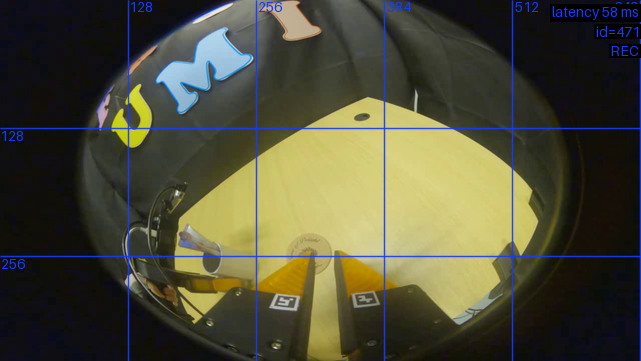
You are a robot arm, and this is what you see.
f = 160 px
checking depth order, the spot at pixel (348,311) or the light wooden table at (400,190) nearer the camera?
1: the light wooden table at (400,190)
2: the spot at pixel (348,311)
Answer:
2
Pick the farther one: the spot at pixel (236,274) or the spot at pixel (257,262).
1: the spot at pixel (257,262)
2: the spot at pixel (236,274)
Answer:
1
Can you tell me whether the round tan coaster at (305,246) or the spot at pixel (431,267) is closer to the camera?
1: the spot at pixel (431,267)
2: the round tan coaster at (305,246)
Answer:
1
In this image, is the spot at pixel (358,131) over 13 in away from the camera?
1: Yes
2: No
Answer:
1
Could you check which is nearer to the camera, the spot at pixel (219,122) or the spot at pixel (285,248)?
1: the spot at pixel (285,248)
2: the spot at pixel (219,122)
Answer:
1
